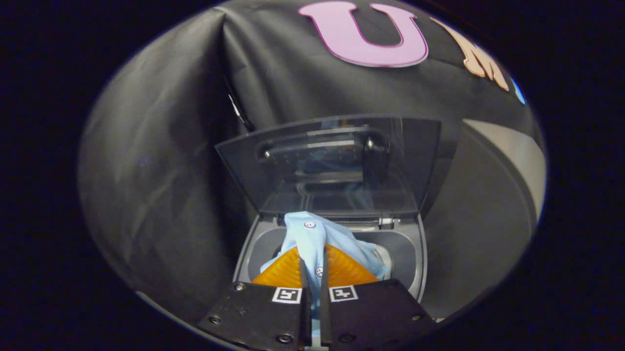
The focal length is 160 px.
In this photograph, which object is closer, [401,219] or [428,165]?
[428,165]

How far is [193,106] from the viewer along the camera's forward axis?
246 millimetres

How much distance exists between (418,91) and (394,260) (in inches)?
18.04

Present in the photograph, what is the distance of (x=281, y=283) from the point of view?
0.076 meters

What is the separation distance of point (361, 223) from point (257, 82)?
46.4cm

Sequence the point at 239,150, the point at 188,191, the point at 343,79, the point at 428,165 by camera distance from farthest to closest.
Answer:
the point at 343,79, the point at 188,191, the point at 239,150, the point at 428,165

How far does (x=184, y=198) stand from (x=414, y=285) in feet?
1.545

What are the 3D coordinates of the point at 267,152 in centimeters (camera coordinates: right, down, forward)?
(-7.3, -5.1, 22.9)

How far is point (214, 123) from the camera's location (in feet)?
1.081

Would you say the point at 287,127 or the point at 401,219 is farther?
the point at 401,219

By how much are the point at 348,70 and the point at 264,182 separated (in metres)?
0.360

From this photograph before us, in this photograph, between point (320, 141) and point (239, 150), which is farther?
point (239, 150)

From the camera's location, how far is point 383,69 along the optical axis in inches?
10.57

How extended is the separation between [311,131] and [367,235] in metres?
0.222

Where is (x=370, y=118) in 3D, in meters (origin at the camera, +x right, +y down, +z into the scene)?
(0.063, -0.085, 0.166)

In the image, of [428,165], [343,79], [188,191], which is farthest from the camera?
[343,79]

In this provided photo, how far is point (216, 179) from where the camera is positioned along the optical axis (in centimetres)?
35.5

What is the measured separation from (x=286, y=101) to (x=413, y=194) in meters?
0.400

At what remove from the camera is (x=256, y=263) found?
279 mm

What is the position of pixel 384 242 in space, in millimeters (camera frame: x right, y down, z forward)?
(133, 136, 272)

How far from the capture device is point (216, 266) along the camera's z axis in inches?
11.17

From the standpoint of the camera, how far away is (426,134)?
159 mm

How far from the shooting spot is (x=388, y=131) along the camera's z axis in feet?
0.559
